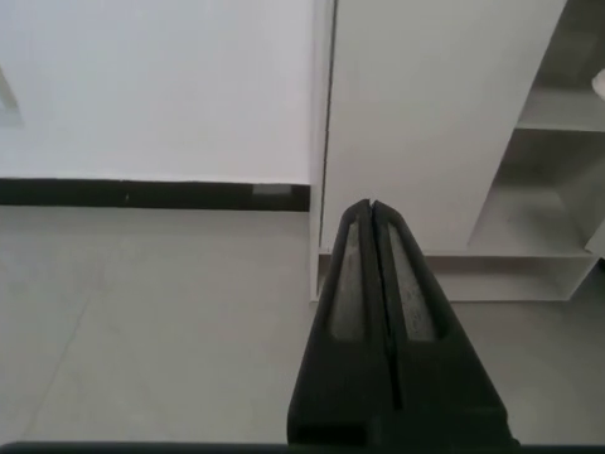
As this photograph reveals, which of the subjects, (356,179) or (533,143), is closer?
(356,179)

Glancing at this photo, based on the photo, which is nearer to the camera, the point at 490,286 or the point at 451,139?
the point at 451,139

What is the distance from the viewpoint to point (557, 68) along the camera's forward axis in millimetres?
688

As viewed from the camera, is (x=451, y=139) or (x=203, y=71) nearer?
(x=451, y=139)

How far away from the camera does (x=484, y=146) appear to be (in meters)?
0.515

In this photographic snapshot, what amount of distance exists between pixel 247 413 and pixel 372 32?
0.519m

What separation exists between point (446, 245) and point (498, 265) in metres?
0.215

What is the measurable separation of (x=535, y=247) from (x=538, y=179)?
183 millimetres

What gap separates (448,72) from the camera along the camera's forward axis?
451 mm

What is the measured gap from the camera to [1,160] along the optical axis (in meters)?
0.814

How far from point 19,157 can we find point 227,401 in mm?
608

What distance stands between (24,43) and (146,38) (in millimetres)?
191

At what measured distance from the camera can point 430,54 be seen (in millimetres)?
438

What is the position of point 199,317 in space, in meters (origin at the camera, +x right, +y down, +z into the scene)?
(-0.173, 0.151, 0.701)

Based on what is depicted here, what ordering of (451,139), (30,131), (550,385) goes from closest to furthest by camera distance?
(451,139), (550,385), (30,131)

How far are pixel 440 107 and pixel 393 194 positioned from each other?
0.133 metres

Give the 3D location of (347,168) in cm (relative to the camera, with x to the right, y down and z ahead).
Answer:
(5.7, -7.6, 52.9)

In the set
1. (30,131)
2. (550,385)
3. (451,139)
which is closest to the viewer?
(451,139)

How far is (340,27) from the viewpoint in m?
0.417

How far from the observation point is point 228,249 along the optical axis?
80.2 cm

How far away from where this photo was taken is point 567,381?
0.633m

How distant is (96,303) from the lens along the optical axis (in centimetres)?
71.6

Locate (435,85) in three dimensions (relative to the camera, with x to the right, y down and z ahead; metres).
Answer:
(0.152, -0.163, 0.460)
